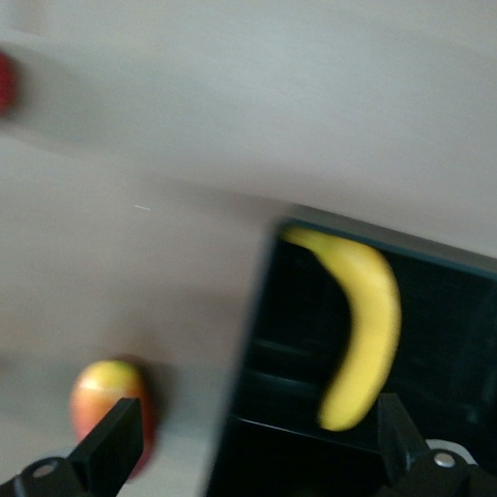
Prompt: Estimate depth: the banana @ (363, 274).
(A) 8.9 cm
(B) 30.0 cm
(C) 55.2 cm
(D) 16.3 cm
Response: B

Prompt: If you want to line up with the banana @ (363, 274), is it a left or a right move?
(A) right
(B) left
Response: A

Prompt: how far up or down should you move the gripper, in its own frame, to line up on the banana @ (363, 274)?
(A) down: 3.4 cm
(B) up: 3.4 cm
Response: B

